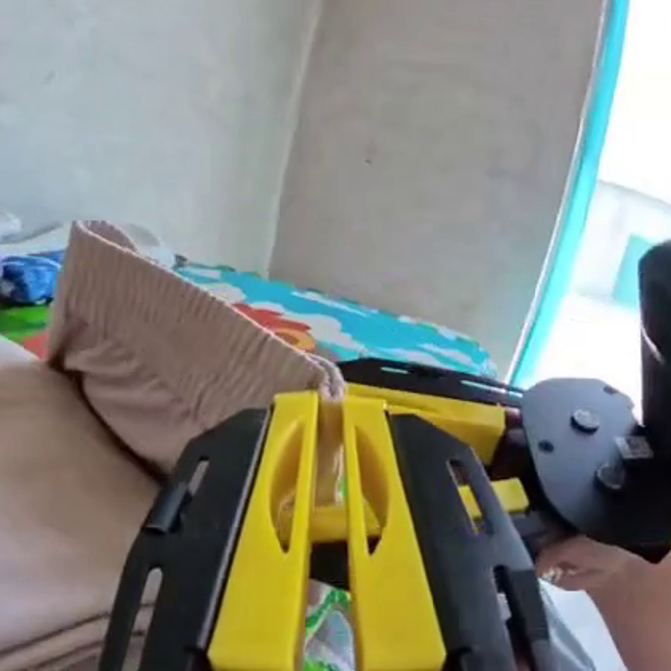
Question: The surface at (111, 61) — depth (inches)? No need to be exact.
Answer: I'd say 45 inches.

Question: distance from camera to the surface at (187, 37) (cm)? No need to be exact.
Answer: The camera is 135 centimeters from the surface at (187, 37).

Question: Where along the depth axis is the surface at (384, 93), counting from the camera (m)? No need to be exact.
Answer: About 1.88 meters.

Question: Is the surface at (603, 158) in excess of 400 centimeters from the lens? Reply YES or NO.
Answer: NO

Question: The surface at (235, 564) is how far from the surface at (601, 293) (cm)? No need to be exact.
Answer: About 223 centimeters.

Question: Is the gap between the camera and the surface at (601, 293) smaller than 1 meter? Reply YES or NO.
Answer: NO

